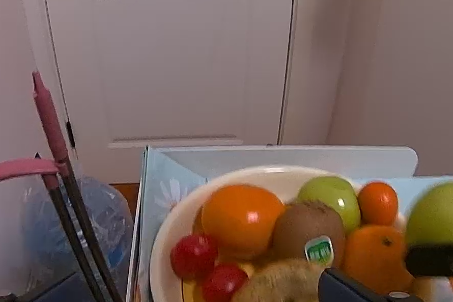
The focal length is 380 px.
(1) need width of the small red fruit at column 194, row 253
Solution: It measures about 3.2 centimetres.
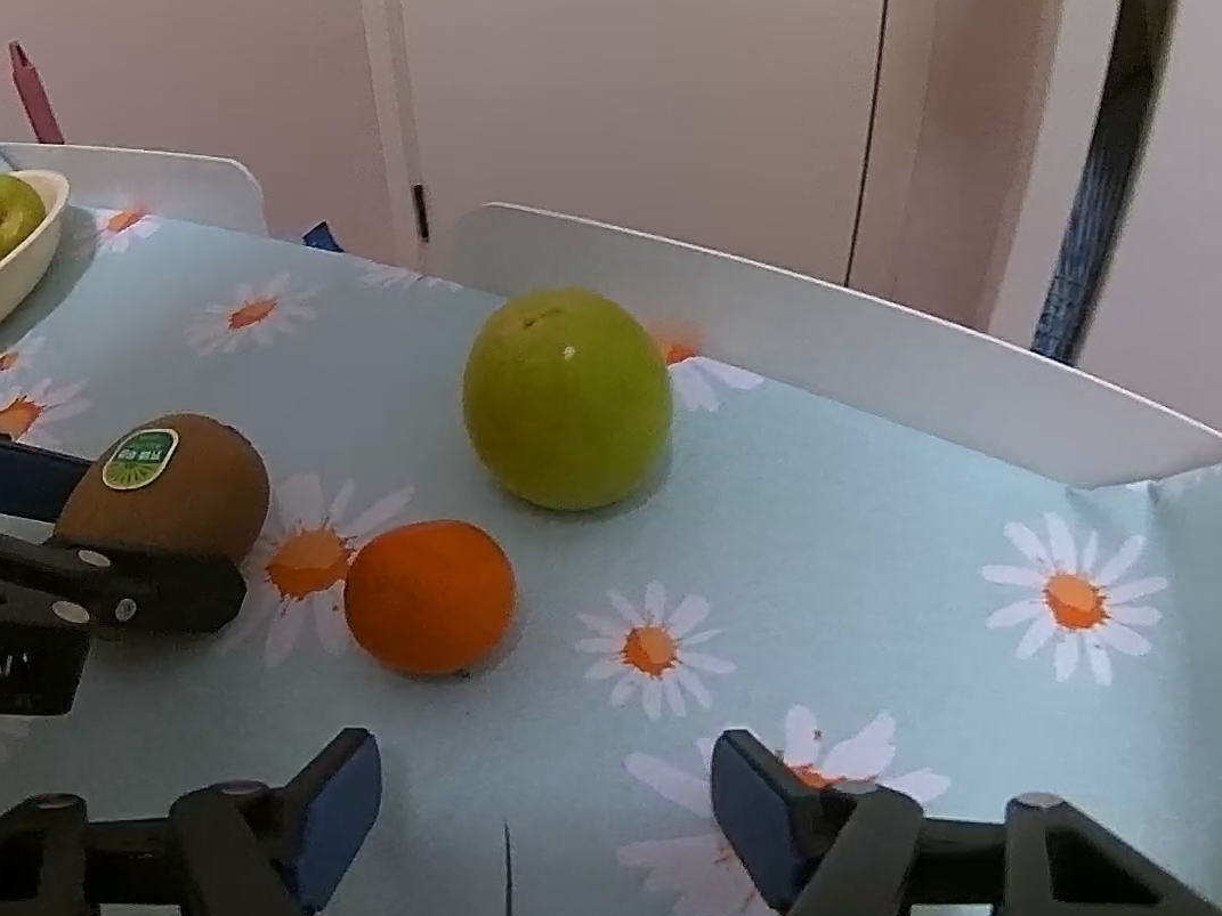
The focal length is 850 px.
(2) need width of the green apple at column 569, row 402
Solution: It measures about 5.0 centimetres.
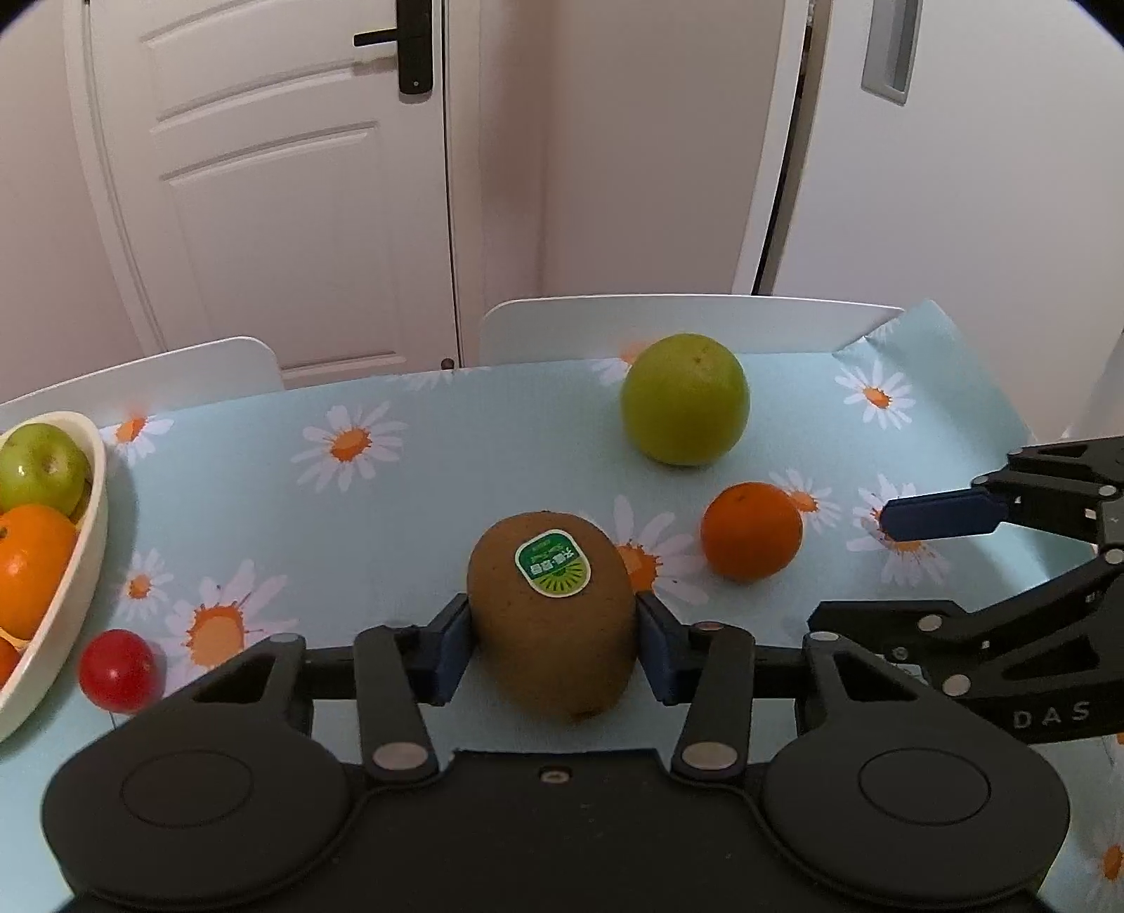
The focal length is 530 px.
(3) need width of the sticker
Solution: It measures about 1.7 centimetres.
